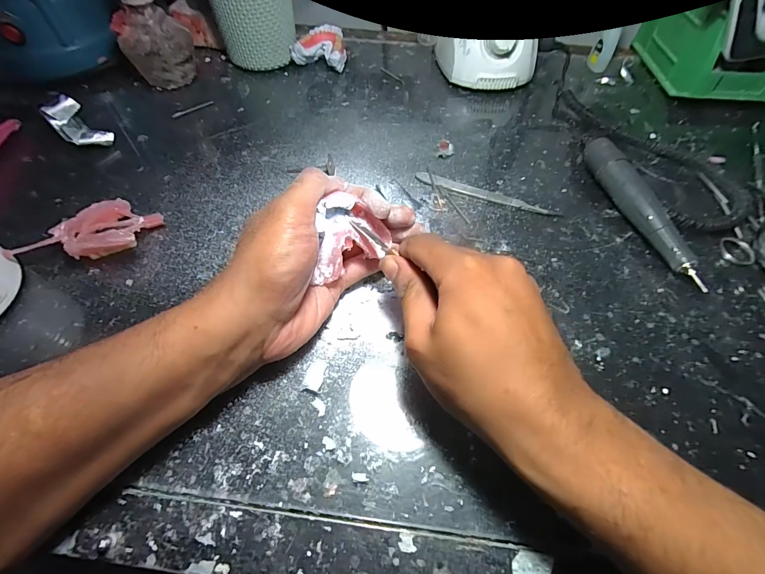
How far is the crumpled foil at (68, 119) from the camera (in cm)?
36.5
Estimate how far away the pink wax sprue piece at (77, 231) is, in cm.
28.0
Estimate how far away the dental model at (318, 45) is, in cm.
46.0
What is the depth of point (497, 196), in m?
0.333
